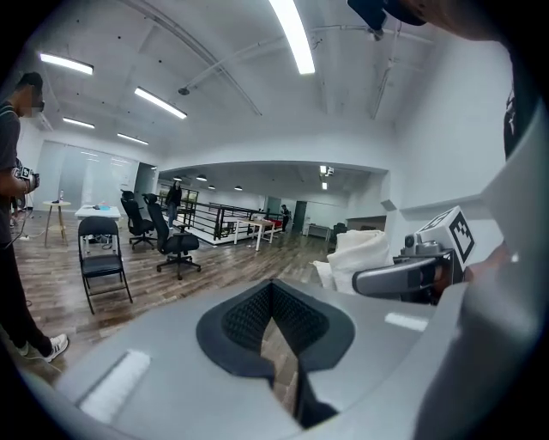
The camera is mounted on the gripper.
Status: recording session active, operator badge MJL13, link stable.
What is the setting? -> a large indoor room
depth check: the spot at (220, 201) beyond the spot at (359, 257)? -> yes
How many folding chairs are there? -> There is one folding chair.
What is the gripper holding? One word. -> Nothing
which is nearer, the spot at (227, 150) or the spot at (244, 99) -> the spot at (244, 99)
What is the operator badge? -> MJL13
